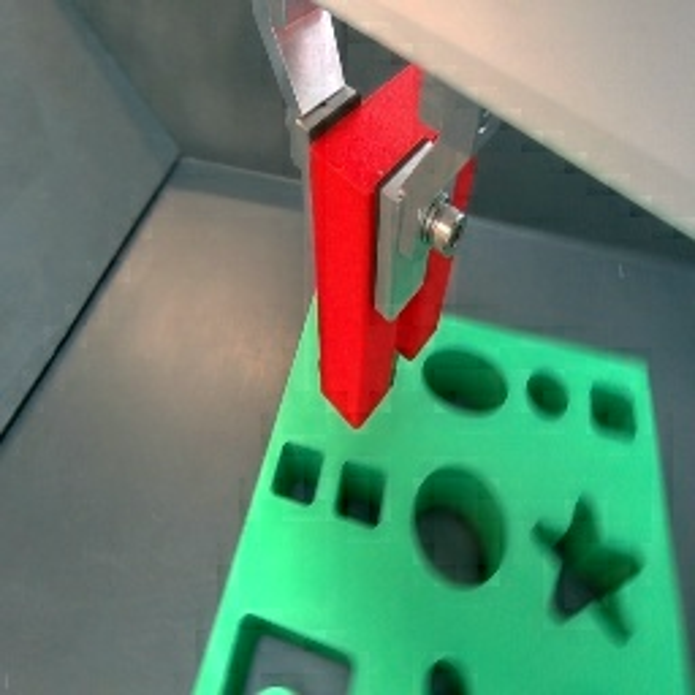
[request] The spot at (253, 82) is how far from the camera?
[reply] Approximately 16.3 in.
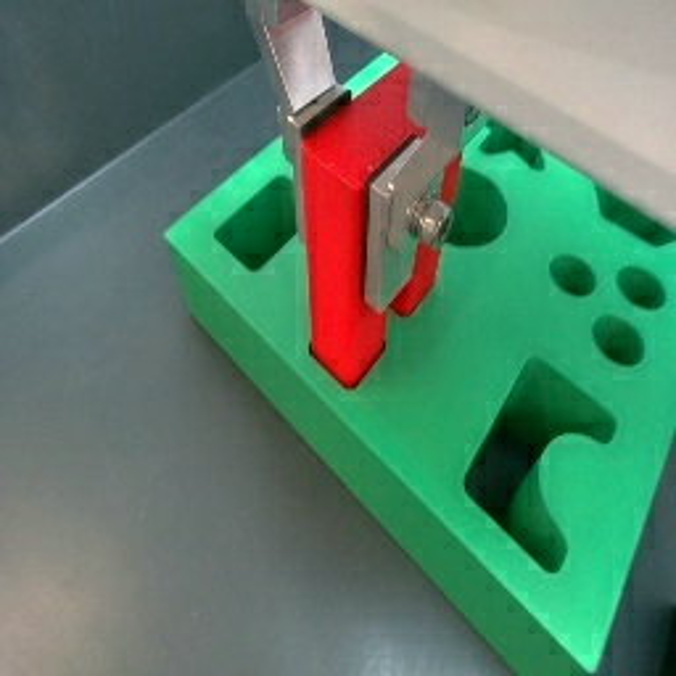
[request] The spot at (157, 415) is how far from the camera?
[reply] Approximately 8.9 in.
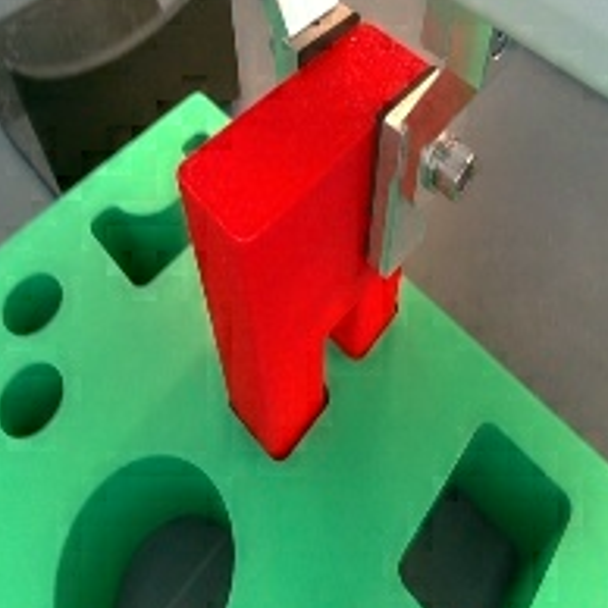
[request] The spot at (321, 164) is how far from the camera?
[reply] Approximately 4.4 in.
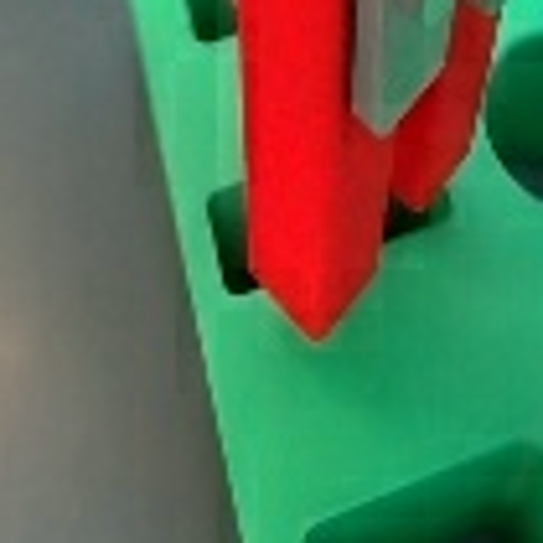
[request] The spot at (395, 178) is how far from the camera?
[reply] Approximately 7.7 in.
